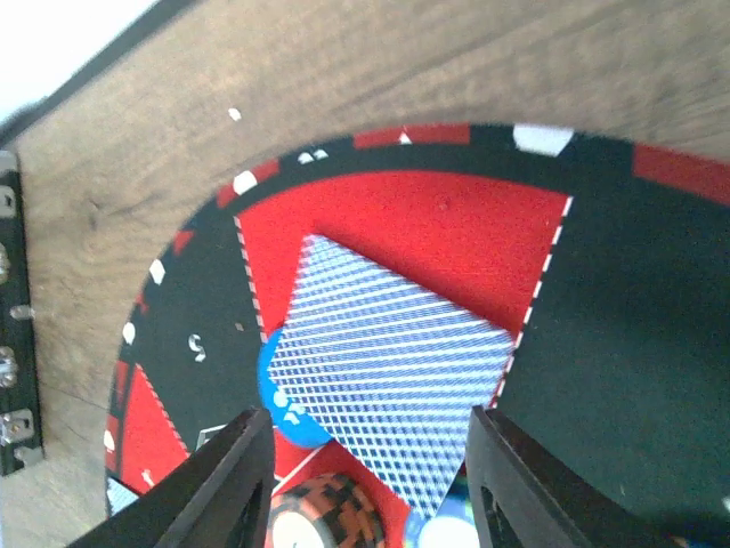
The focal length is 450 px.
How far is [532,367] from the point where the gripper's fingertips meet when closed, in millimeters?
52

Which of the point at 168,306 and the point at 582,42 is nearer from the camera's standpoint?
the point at 582,42

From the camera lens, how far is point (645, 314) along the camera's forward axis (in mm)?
103

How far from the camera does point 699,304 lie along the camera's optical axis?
96 mm

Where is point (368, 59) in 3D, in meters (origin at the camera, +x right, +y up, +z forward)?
(0.002, 0.073, 0.151)

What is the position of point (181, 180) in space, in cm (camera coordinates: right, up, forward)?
(-9.5, 4.9, 23.2)

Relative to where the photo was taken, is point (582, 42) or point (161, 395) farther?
point (161, 395)

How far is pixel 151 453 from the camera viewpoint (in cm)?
27.4

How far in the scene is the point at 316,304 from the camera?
0.17 m

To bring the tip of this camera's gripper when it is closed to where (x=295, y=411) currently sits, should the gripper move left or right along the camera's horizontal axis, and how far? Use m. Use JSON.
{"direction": "left", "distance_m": 0.028}

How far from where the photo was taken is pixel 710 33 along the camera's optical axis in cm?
9.4

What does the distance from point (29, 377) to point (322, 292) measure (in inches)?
15.84

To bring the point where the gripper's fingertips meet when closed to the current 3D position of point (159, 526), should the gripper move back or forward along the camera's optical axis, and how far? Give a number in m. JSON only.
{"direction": "back", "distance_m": 0.042}

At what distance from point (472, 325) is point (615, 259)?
0.04 metres

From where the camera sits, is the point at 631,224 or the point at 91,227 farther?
the point at 91,227

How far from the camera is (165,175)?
24.2 cm

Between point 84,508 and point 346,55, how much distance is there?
412 millimetres

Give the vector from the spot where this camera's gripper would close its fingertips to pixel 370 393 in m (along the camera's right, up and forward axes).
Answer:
(0.001, -0.005, 0.054)

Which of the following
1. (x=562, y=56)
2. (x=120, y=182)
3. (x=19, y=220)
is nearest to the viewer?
(x=562, y=56)

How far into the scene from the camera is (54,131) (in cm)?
34.7

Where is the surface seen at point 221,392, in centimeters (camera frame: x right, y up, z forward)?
(-6.9, -5.8, 21.8)

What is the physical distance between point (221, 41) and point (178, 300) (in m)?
0.13

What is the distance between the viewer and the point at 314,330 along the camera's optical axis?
0.544 ft

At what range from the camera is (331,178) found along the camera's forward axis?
0.16m

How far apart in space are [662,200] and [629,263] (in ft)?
0.05

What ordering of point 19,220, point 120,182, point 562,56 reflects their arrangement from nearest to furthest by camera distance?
point 562,56 → point 120,182 → point 19,220

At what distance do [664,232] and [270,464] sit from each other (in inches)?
4.04
